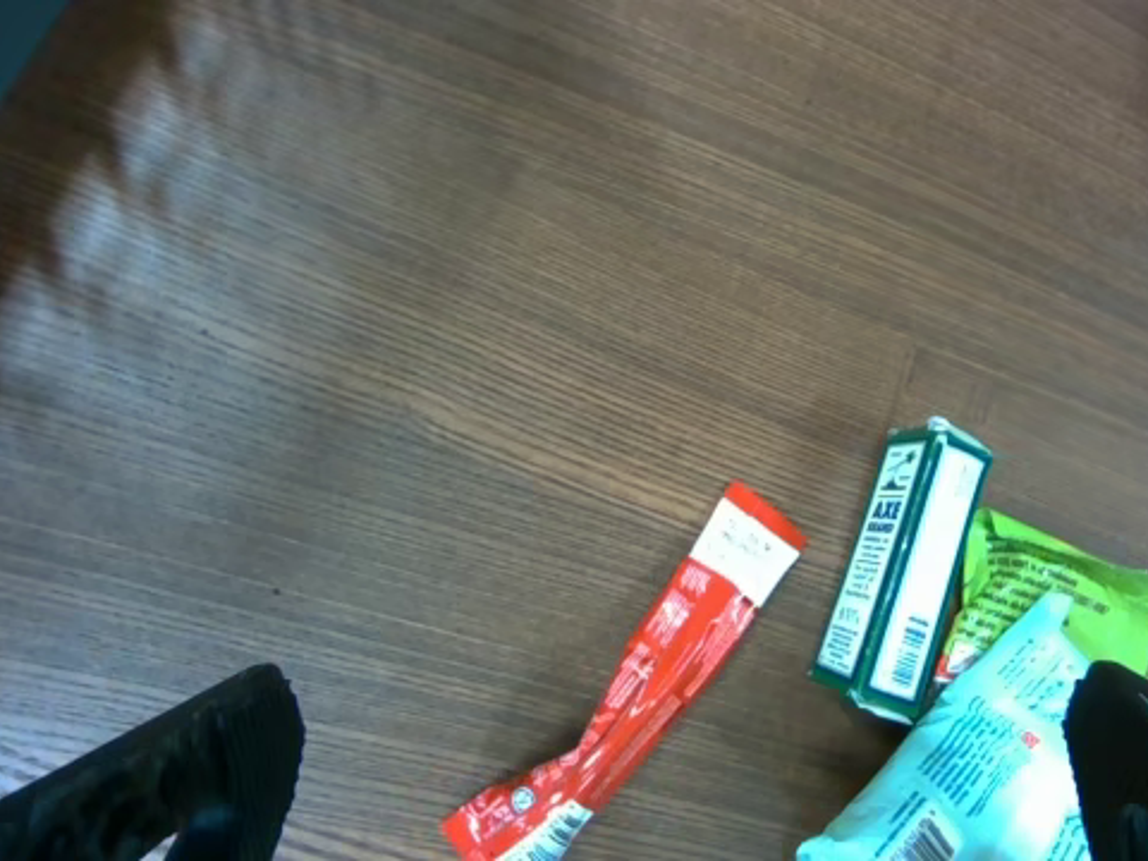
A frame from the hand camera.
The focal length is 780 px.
What does the green box measure lengthwise in inches? -> about 3.8 in
Tell me how far into the scene the green box sits, measured from the camera. In inches, please. -> about 9.8 in
Set the gripper width for the green box: how wide is it in inches? -> about 1.5 in
